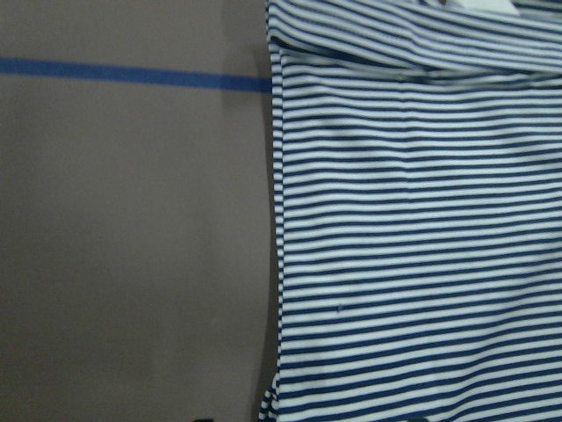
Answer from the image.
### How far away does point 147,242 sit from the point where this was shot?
About 7.6 inches

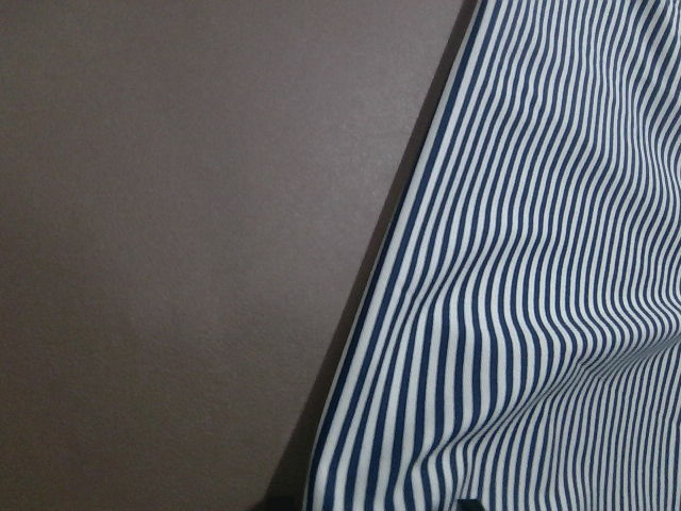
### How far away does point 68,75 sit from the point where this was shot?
About 5.3 inches

